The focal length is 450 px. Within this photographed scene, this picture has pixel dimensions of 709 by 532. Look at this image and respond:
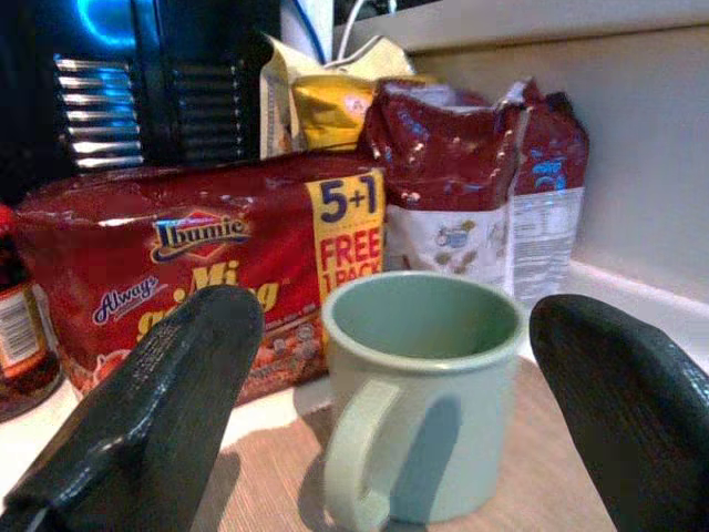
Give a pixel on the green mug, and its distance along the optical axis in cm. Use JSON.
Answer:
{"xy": [415, 399], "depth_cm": 15.9}

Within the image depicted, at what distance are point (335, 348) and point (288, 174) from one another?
0.12 m

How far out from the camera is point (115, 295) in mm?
203

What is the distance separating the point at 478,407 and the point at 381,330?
0.222 feet

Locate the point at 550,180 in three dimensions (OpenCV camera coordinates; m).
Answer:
(0.131, -0.059, 0.309)

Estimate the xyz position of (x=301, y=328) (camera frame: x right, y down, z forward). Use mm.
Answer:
(-32, 36, 259)

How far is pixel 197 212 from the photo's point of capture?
213 mm

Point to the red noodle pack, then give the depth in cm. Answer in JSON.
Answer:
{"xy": [199, 277], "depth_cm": 21.8}

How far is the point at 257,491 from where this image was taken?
19.9 centimetres

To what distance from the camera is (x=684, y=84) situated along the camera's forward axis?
28.1 cm

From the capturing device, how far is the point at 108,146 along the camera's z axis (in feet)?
1.19

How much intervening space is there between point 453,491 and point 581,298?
121 millimetres

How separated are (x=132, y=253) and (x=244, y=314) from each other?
0.448 ft

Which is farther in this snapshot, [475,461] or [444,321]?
[444,321]

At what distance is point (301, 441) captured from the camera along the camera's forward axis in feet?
0.74

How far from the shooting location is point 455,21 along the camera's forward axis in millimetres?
380

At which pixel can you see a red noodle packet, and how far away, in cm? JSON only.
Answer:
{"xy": [166, 277], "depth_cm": 21.0}

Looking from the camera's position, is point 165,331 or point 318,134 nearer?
point 165,331

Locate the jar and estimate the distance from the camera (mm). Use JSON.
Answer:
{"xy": [17, 323], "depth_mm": 232}

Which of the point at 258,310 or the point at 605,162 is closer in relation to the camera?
the point at 258,310

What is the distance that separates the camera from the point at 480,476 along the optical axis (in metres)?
0.18
